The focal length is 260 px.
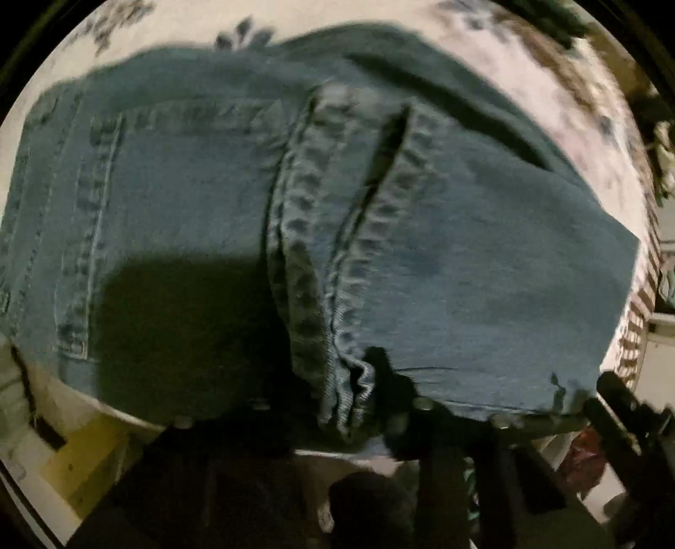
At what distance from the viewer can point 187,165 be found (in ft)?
0.31

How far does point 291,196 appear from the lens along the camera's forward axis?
0.10 meters

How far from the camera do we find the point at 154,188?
9.4 centimetres

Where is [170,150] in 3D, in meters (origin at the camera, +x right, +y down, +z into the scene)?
(-0.078, -0.062, 0.091)

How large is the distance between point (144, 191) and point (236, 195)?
50mm

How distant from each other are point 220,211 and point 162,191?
3.3 cm

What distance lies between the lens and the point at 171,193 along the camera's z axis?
3.78 inches

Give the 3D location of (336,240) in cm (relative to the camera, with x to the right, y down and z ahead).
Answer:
(-0.1, -1.9, 11.1)

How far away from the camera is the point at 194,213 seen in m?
0.10

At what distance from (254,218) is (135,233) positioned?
0.06 metres

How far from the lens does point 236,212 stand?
0.10 m

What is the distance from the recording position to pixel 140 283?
10.2 cm

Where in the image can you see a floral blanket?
(561,76)

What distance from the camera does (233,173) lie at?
0.10m

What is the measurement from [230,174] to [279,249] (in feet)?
0.14
